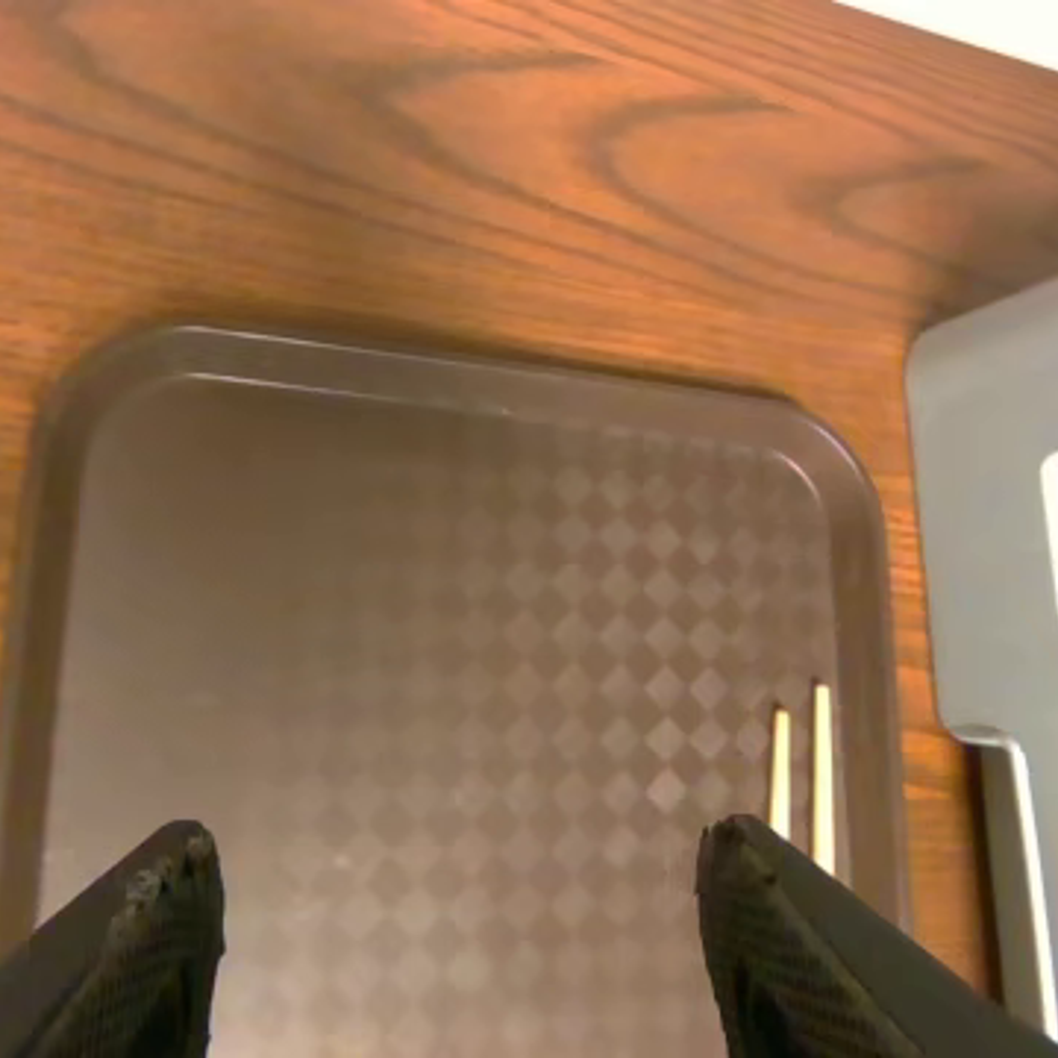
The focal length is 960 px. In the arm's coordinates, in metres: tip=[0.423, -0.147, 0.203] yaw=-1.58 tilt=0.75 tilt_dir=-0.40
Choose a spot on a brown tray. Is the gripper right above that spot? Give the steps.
Brown tray: pixel (439, 592)
Spot straight below the gripper: (228, 786)
Error right in the picture ~ 0.064 m
Error up in the picture ~ 0.062 m
Picture right, in the arm's axes = (cos(yaw), sin(yaw)) = (cos(-1.58), sin(-1.58)) = (-0.009, -1.000)
Picture up, in the arm's axes = (-sin(yaw), cos(yaw)) = (1.000, -0.009)
Move = error right * picture right + error up * picture up = 0.064 * (-0.009, -1.000) + 0.062 * (1.000, -0.009) = (0.061, -0.065) m
New position = tip + move = (0.423, -0.147) + (0.061, -0.065) = (0.484, -0.212) m
Distance to move = sqrt(0.061**2 + (-0.065)**2) = 0.089 m
Lined up (within 0.02 m)? 0.089 >= 0.02, so no
